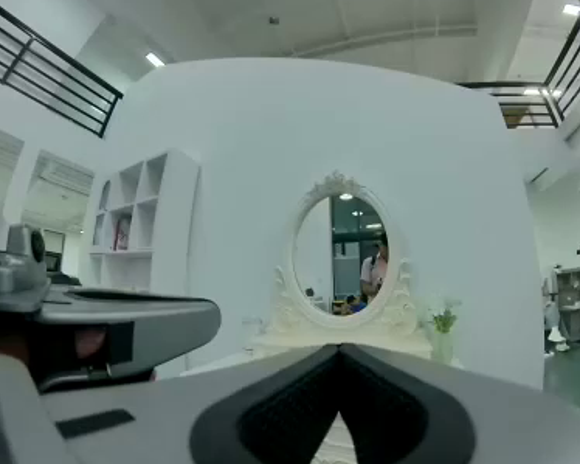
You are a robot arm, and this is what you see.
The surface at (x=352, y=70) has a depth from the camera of 1.25 meters.
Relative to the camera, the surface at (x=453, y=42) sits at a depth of 3.07 meters.
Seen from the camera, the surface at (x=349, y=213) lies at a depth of 1.08 meters.
